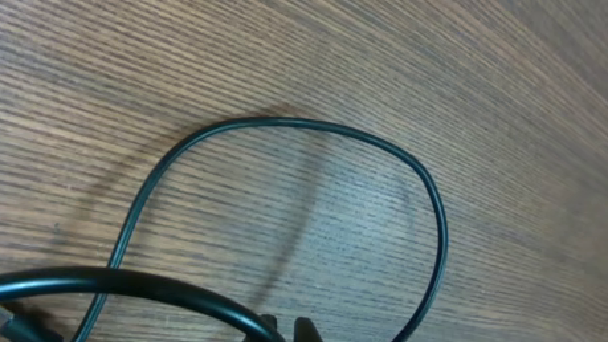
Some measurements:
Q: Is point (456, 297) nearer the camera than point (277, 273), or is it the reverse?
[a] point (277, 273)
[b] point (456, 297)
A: [a]
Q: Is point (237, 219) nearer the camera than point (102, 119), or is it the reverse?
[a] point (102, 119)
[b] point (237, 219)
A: [a]
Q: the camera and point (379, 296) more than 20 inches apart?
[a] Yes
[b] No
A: [b]
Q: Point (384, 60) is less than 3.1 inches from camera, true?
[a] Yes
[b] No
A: [b]
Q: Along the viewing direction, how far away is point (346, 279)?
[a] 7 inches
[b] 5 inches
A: [a]
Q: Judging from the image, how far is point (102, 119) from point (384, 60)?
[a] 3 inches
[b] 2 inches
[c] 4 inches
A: [c]
